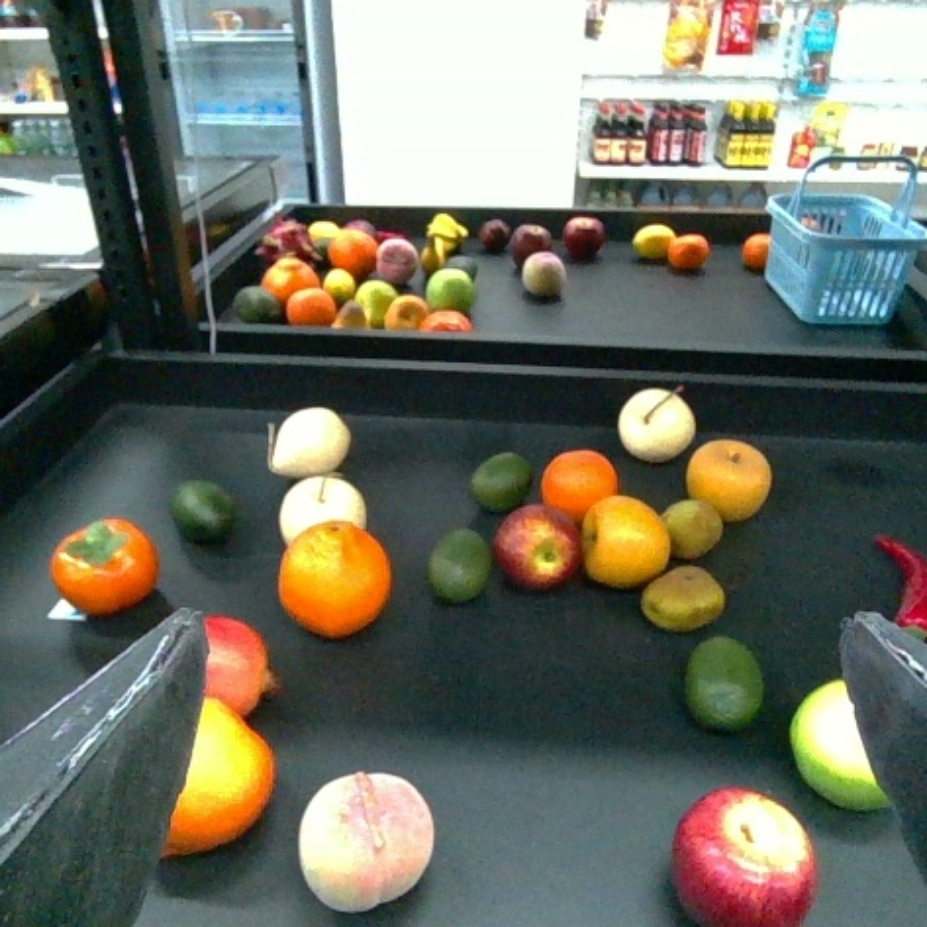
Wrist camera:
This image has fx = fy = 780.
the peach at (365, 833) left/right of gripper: left
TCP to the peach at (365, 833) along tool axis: 22.6 cm
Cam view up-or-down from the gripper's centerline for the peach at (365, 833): down
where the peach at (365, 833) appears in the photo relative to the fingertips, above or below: below
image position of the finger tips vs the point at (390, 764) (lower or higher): higher
